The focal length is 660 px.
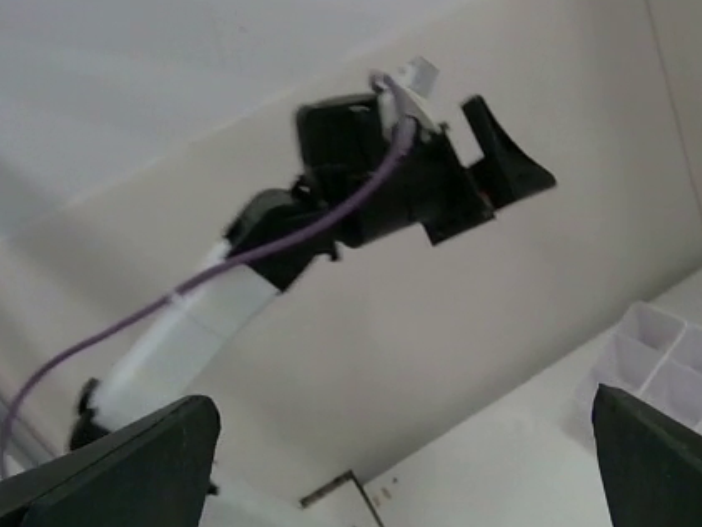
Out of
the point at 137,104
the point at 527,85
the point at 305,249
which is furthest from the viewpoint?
the point at 527,85

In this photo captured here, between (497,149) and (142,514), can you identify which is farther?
(497,149)

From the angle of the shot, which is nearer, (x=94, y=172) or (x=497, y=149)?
(x=497, y=149)

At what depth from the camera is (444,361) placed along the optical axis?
1.029 meters

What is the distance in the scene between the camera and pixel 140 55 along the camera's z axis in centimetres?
81.2

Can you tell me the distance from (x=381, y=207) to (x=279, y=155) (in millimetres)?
361

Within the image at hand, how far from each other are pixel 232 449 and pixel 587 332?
0.612m

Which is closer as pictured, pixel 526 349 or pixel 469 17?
pixel 469 17

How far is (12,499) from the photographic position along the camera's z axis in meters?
0.090

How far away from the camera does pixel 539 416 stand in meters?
0.949

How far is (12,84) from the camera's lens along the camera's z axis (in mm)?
786

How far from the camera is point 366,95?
21.22 inches

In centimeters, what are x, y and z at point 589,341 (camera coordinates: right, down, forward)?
(39.5, 12.8, 105.2)

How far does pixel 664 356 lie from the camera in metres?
0.770

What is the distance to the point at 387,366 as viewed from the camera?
3.291 feet

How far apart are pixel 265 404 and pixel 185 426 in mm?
853

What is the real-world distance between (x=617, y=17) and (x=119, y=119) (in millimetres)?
705

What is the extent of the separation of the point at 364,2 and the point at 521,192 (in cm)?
41.3

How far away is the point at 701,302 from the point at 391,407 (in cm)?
52.5

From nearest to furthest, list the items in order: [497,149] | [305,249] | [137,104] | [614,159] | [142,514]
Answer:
[142,514] → [305,249] → [497,149] → [137,104] → [614,159]

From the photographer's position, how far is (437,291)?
994 mm

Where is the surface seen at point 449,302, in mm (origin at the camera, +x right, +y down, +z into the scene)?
(152, 61, 1004)

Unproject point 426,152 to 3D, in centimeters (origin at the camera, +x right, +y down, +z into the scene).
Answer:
(6.6, -9.5, 57.5)
